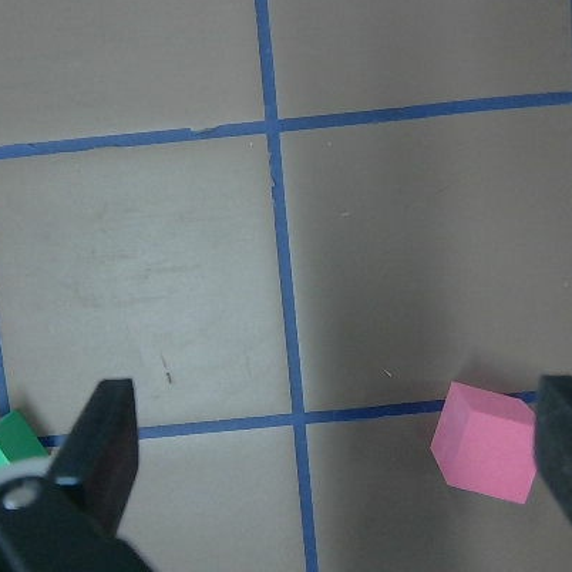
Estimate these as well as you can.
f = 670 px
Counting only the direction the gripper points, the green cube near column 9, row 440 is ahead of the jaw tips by 31 cm.
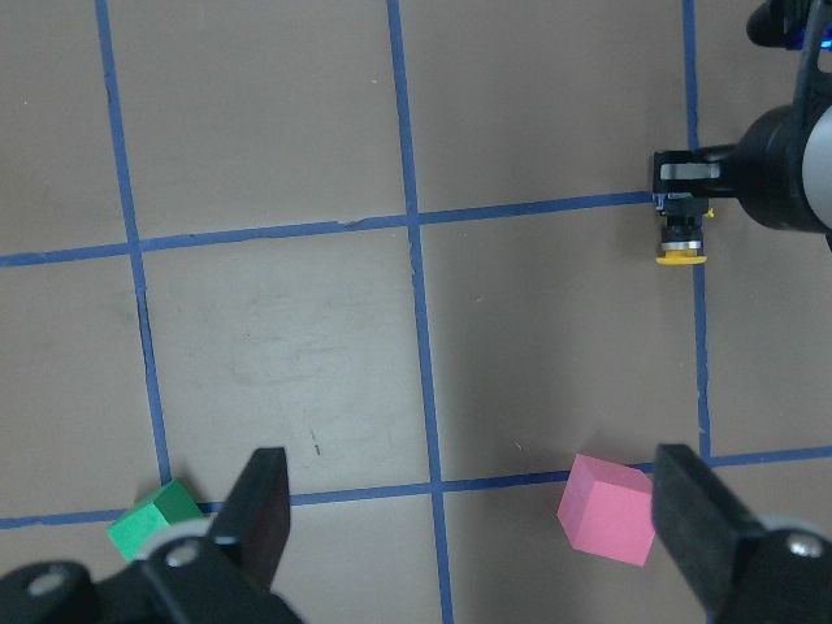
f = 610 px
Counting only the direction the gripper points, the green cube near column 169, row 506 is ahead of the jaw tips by 31 cm.
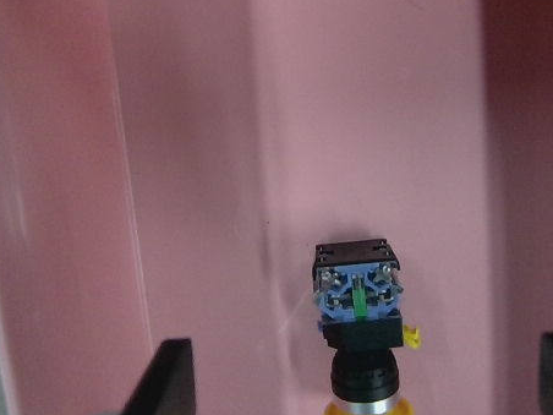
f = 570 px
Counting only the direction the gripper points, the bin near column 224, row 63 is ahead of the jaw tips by 9 cm.
